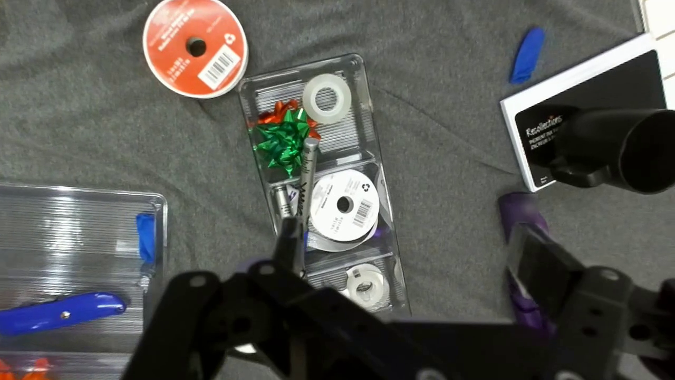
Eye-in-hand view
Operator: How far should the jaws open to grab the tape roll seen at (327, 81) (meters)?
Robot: About 0.054 meters
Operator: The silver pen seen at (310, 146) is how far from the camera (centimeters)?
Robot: About 37.5 centimeters
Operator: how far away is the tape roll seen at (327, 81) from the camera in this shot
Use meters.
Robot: About 0.422 meters
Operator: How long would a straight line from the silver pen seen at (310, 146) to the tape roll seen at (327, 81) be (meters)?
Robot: About 0.092 meters
